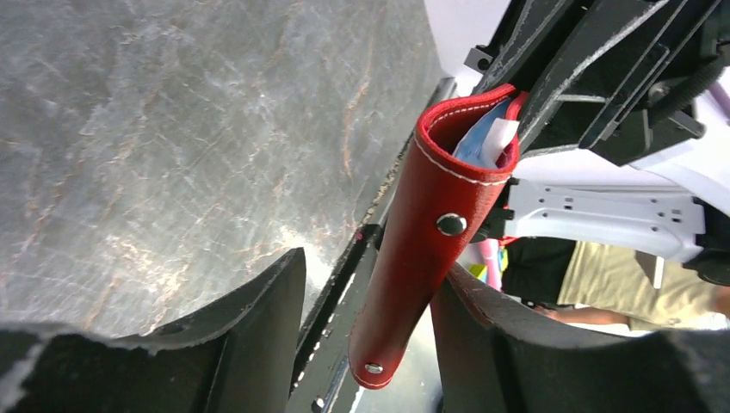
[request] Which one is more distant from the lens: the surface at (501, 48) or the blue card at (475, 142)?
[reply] The surface at (501, 48)
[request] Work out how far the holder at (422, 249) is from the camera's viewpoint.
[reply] About 10.0 cm
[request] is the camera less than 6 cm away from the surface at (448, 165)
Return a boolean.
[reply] False
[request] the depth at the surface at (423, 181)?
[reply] About 8.9 cm
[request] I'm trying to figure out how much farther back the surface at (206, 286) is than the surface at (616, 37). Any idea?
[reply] About 15.4 cm
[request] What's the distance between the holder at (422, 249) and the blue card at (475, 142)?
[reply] About 3.2 cm
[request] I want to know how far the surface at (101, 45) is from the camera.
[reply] About 21.3 cm
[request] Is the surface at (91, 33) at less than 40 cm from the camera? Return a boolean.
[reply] True
